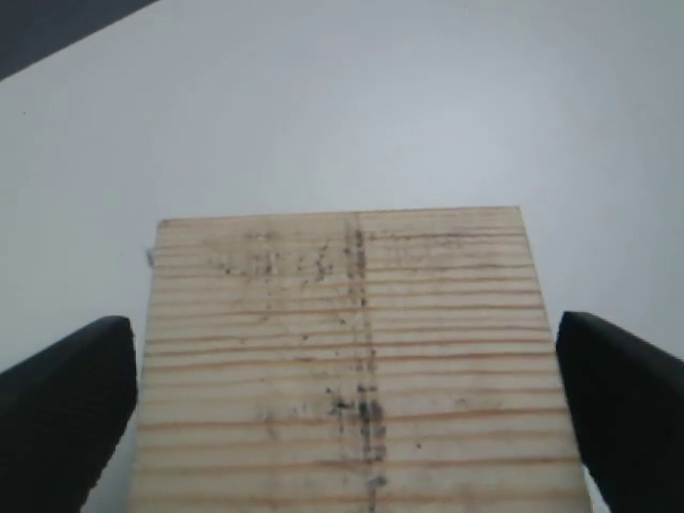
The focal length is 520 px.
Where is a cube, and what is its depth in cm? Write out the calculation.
Location: (342, 354)
Edges: (143, 360), (556, 360)
Apparent size = 556 - 143 = 413 px
Real size ≈ 7.9 cm
Depth = focal length · real size / apparent size = 520 · 7.9 / 413 = 9.9 cm
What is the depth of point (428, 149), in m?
0.218
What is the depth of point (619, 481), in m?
0.098
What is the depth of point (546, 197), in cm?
21.0
